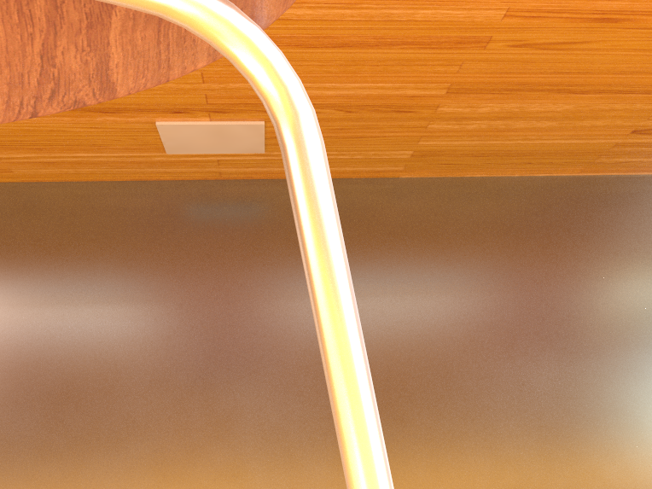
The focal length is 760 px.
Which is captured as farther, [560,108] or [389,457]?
[389,457]

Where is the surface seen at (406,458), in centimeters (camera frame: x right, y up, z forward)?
(10, -27, 95)

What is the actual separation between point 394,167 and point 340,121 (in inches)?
7.2

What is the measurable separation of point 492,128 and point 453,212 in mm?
188

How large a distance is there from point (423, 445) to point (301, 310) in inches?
9.2

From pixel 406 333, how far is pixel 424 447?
147 millimetres

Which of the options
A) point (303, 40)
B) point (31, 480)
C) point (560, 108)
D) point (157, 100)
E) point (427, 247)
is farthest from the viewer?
point (427, 247)

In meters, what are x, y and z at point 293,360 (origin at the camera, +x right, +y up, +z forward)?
(-0.04, -0.15, 0.97)

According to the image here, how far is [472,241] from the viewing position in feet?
3.36

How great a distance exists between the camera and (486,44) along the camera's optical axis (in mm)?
669

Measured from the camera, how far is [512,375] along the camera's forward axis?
99cm

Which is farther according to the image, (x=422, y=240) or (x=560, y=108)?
(x=422, y=240)

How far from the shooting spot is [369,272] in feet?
3.29

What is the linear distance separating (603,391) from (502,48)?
1.74 ft

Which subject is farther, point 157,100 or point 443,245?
point 443,245

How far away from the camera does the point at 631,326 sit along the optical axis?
1.02 m

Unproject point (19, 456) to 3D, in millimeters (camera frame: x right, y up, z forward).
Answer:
(-369, -255, 920)

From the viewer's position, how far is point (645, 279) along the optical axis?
3.39 feet

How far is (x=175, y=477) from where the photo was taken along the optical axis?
3.04 feet

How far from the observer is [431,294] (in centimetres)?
100

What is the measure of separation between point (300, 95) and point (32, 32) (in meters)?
0.08

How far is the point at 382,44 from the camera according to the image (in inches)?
26.1

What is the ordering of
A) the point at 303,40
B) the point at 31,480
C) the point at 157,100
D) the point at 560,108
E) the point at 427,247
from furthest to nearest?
the point at 427,247, the point at 31,480, the point at 560,108, the point at 157,100, the point at 303,40
